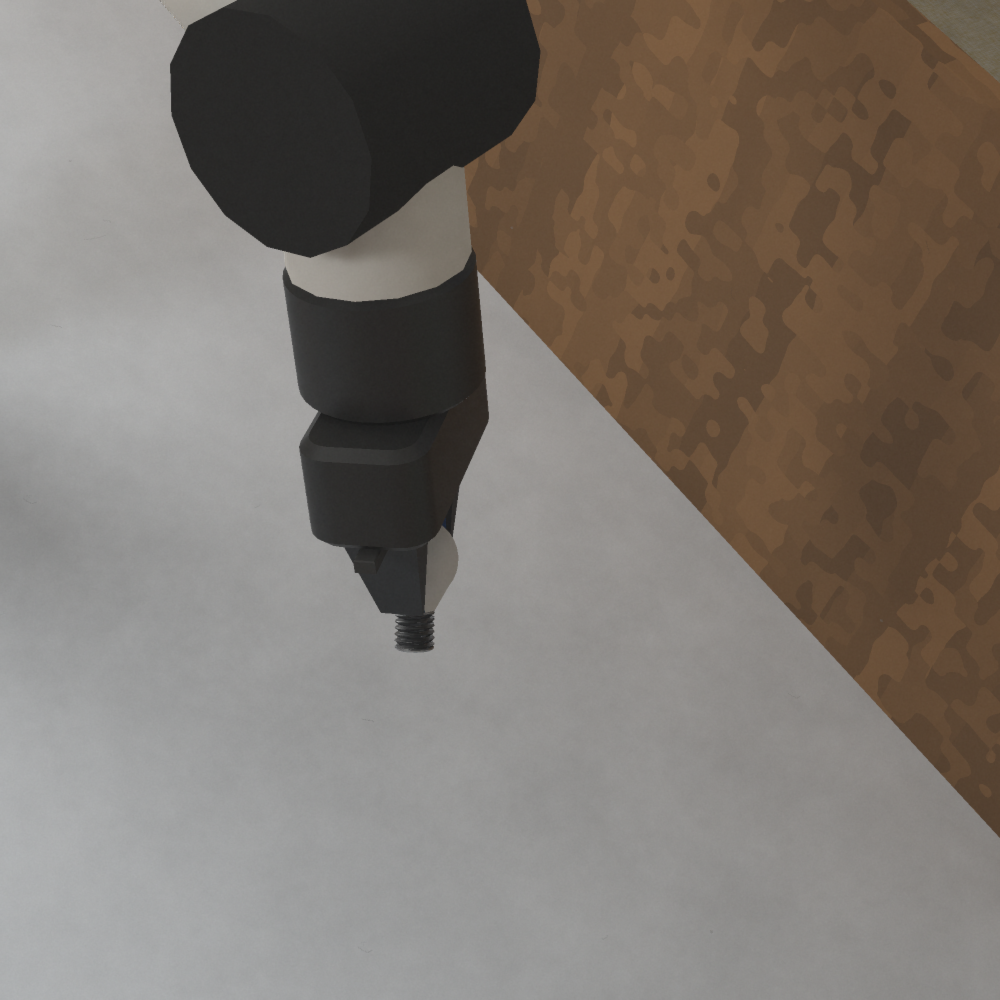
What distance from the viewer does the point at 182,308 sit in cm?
123.1

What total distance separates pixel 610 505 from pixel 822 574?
13.2cm

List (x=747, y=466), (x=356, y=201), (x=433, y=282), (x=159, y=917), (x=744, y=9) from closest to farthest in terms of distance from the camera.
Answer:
1. (x=356, y=201)
2. (x=433, y=282)
3. (x=159, y=917)
4. (x=744, y=9)
5. (x=747, y=466)

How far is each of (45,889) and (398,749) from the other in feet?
0.647

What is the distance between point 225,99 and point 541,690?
1.586ft

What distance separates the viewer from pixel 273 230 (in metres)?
0.740

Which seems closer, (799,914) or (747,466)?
(799,914)

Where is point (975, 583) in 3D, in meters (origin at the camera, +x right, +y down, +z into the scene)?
(0.249, 0.044, 1.090)

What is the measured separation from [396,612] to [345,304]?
147 mm

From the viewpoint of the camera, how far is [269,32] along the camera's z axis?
2.264 ft

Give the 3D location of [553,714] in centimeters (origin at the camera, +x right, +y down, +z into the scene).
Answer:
(2.9, 11.5, 111.3)

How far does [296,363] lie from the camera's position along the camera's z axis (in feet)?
2.613

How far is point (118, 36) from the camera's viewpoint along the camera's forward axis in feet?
4.509

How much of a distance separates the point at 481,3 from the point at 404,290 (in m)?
0.105

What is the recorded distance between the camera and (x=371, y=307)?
75.6cm

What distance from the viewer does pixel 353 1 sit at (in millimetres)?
703

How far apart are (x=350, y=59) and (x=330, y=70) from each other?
1.0 centimetres

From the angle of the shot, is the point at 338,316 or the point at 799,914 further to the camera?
the point at 799,914

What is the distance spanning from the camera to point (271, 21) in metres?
0.687

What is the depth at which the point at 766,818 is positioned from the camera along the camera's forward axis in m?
1.107

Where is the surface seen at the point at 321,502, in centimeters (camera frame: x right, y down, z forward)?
(-6.7, 0.1, 78.6)

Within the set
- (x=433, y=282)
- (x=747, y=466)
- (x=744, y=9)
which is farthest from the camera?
(x=747, y=466)
